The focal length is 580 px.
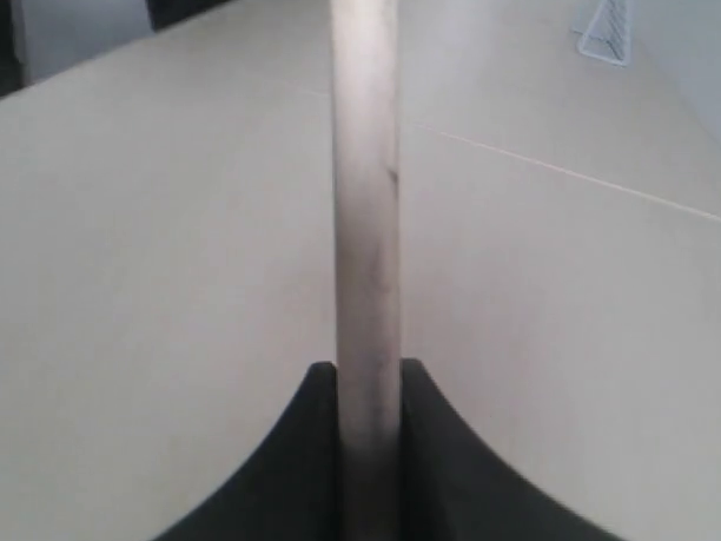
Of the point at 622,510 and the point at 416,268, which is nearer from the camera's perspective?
the point at 622,510

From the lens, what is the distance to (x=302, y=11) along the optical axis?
816mm

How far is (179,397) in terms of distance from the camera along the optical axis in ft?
0.90

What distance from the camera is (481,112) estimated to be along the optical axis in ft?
2.17

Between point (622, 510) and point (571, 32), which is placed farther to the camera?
point (571, 32)

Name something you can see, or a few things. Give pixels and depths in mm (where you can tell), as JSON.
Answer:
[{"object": "pale handle", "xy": [366, 196], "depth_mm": 84}, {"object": "white wire rack", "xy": [606, 25]}]

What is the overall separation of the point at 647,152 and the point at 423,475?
27.76 inches

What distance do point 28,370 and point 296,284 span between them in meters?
0.15

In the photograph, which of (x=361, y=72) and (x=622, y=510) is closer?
(x=361, y=72)

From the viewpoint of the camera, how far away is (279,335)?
320mm

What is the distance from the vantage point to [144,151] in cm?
43.5

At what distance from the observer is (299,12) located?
2.653 ft

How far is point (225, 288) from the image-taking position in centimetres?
33.9

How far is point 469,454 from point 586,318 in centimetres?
34.5

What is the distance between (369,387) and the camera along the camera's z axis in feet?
0.30

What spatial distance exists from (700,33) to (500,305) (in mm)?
769

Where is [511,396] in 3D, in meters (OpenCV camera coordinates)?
(0.083, 0.069, 0.326)

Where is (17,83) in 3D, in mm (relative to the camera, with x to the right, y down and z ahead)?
(-741, -405, 1243)
